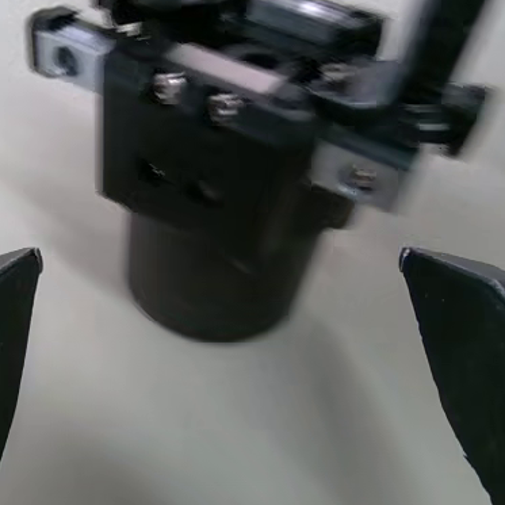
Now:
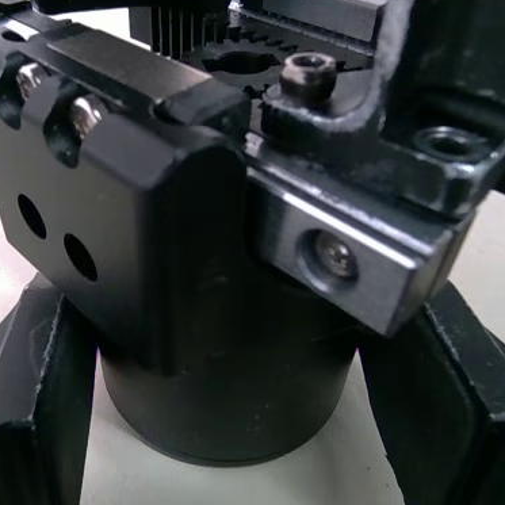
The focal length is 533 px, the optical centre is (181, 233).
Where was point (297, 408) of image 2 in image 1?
[290, 282]
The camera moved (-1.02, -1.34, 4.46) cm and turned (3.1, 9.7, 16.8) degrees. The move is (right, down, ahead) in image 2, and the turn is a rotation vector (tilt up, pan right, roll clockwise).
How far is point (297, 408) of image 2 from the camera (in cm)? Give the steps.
Match in image 1: (290, 282)
Lens distortion: small
With the camera's turn undone = (290, 282) rotated by (-3.1, -9.7, -16.8) degrees = (213, 289)
Shift in y = 289 − 408 = -119 px
Pixels from centre = 289 − 233 = 56 px
Depth = (focal length × move down − pixels from centre × move ahead) ÷ shift = (533 × (-1.34) − 56 × 4.46) ÷ (-119) = (-714.22 − 249.76) ÷ (-119) = -963.98 ÷ (-119) = 8.1 cm
